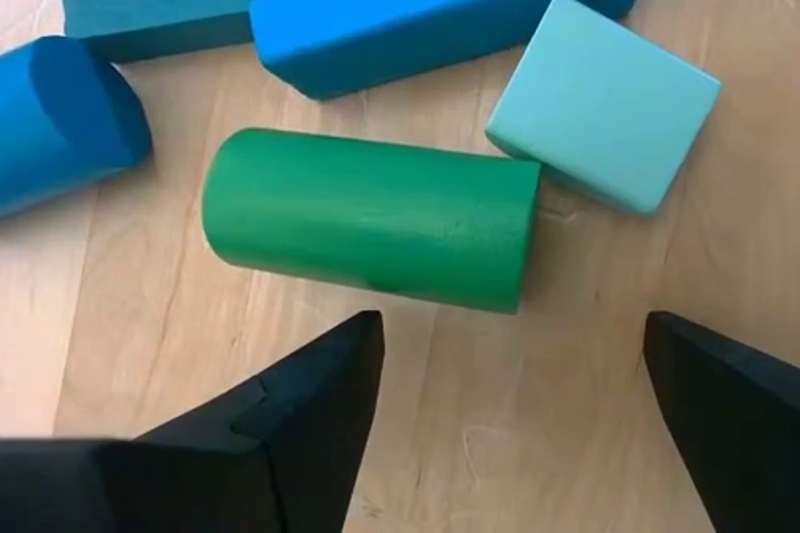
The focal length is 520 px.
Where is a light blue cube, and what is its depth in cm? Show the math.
Position in the image: (603, 104)
Edge pixels: (518, 64), (687, 154)
Apparent span = √((687 - 518)² + (154 - 64)²) = 191 px
True span ≈ 3.6 cm
Depth = focal length × true span / apparent span = 520 × 3.6 / 191 = 9.8 cm
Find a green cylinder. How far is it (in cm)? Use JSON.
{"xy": [368, 220], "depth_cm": 9.2}
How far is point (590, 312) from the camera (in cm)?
11.2
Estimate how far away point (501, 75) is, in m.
0.117
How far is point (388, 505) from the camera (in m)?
0.118
